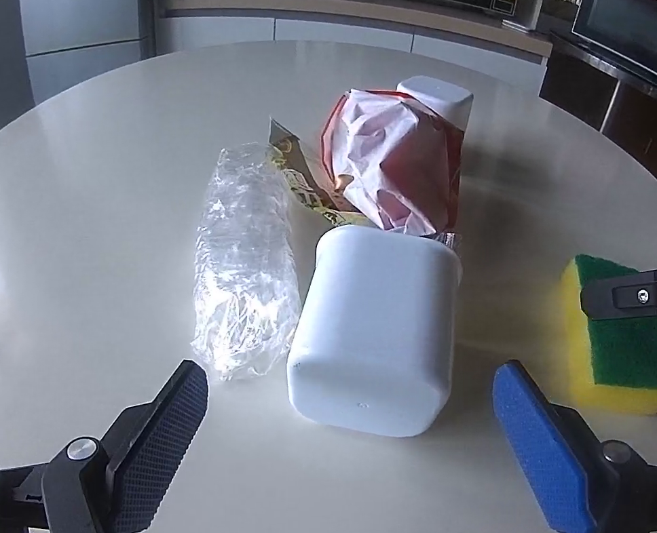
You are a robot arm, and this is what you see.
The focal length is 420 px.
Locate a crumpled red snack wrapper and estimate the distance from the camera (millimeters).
(398, 164), 200 mm
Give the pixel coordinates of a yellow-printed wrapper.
(300, 184)
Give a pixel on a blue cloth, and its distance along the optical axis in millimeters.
Not in view
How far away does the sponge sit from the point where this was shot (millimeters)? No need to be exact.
Approximately 164 mm
